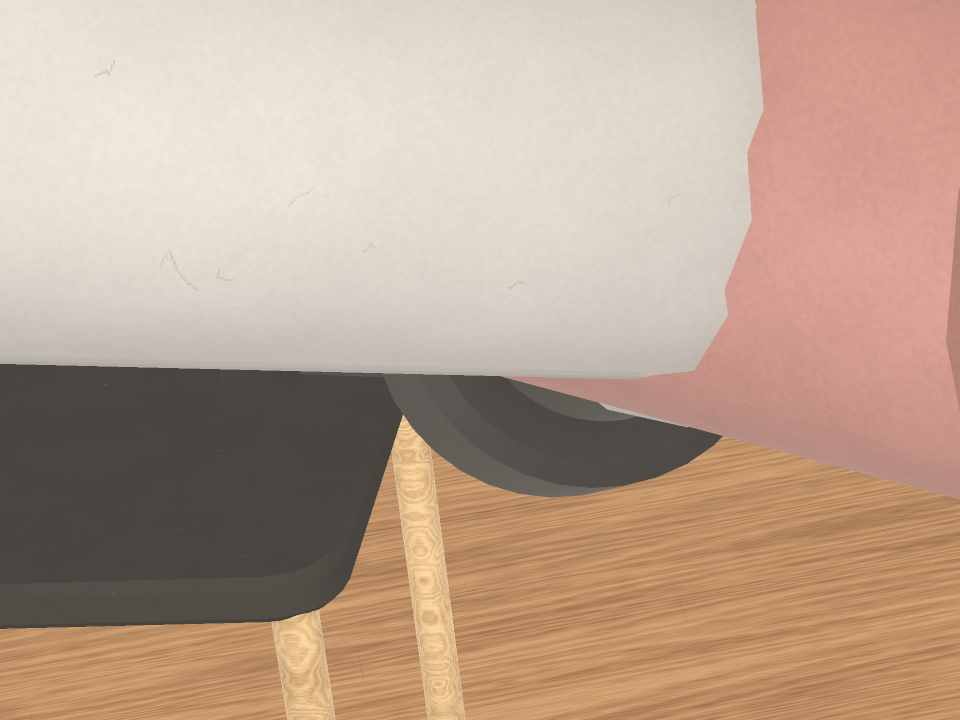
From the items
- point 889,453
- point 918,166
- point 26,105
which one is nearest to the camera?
point 26,105

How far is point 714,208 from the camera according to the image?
0.299 m

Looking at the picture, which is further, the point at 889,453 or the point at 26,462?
the point at 26,462

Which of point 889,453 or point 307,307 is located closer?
point 307,307

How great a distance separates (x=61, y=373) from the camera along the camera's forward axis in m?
1.828

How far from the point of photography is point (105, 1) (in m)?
0.271

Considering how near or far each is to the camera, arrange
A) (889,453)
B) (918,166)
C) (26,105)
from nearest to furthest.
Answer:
(26,105) → (918,166) → (889,453)

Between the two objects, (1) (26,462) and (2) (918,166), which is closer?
(2) (918,166)

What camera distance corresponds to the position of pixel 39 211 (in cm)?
26.9

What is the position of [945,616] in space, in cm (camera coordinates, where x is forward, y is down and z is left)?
(230.1, 21.5, -39.0)

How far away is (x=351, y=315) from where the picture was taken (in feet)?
0.956

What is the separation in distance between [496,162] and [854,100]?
0.040m

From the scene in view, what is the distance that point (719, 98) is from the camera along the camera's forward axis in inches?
11.74

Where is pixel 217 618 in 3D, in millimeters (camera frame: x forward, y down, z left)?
(1563, 147, 150)

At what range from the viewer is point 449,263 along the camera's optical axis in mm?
290

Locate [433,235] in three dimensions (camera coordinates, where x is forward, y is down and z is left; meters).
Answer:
(0.288, -0.013, 0.005)

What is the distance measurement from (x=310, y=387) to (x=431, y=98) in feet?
4.885

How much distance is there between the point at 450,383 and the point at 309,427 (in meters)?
1.267

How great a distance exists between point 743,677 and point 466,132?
199.6cm

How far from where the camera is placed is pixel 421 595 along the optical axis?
6.548ft

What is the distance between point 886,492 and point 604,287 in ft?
7.327

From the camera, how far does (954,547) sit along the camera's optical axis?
2.400 m

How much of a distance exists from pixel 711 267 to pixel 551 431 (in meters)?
0.156
